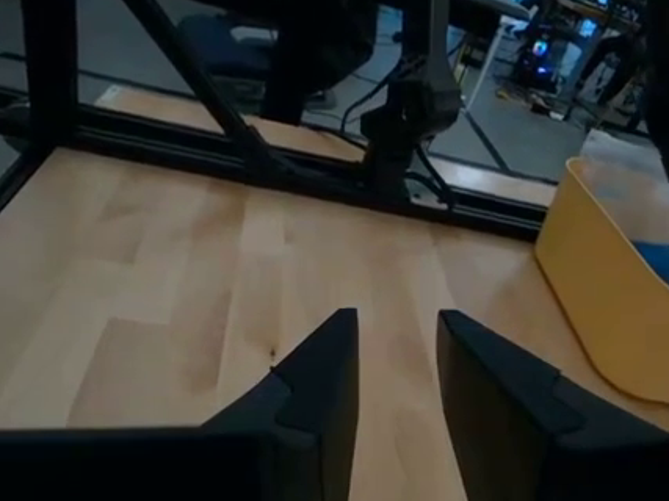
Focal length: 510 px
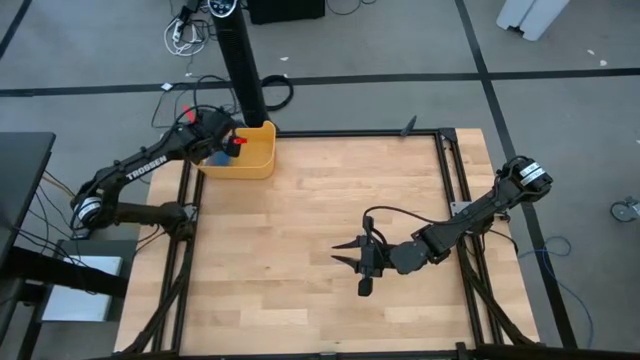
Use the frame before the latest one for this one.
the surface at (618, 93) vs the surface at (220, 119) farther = surface at (618, 93)
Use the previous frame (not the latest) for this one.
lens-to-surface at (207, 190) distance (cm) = 54.9
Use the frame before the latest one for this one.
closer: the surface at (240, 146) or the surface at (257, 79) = surface at (240, 146)
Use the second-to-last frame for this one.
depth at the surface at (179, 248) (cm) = 46.4
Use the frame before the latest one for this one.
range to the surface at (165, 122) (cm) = 60.0
